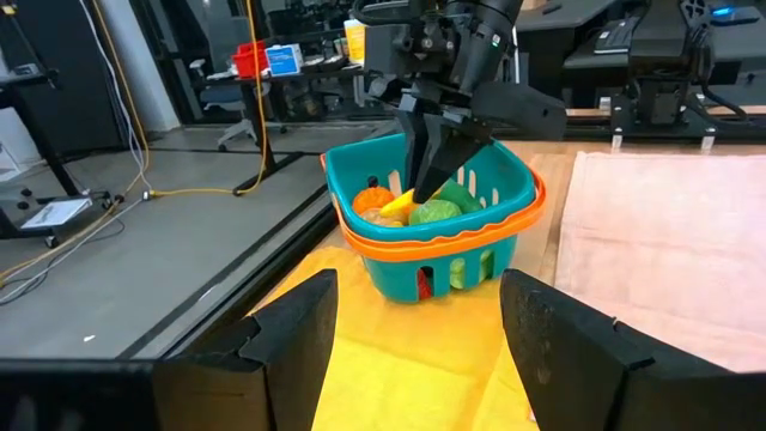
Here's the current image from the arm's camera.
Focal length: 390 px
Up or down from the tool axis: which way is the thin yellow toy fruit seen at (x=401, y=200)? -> Down.
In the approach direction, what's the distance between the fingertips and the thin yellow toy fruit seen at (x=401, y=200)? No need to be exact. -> Roughly 10 inches.
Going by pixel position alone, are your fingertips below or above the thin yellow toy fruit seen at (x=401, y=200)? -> Below.
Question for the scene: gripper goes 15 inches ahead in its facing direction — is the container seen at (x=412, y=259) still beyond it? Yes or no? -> no
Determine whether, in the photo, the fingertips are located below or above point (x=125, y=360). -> Above.
